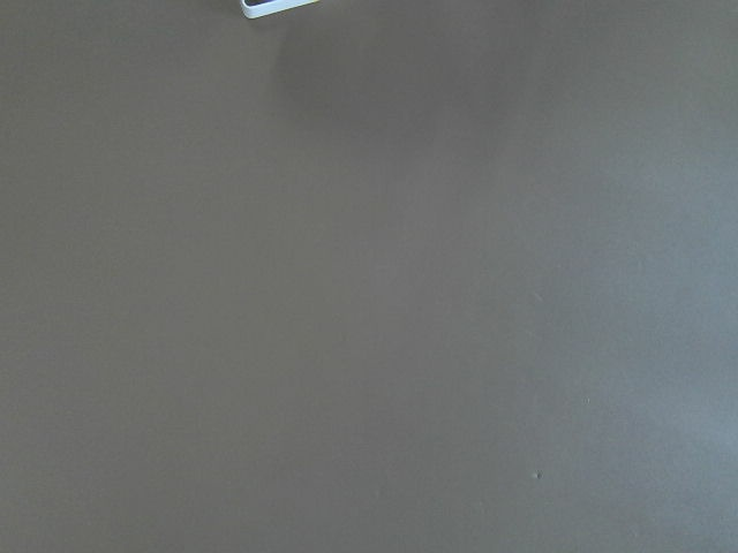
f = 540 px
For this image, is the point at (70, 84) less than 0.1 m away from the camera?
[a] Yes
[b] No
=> b
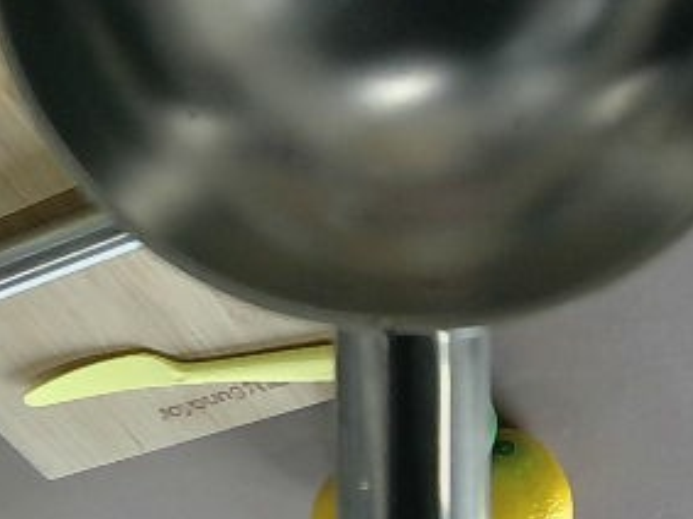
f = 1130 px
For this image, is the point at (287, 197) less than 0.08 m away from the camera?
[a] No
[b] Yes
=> a
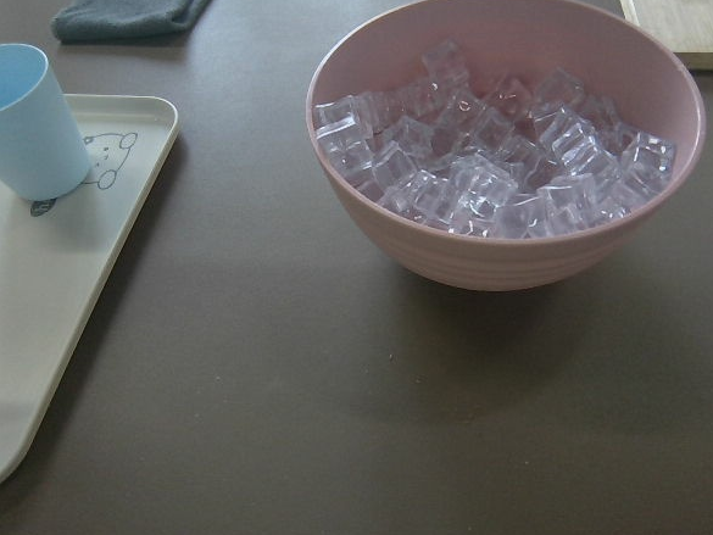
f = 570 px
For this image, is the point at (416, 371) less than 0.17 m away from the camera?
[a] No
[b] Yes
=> a
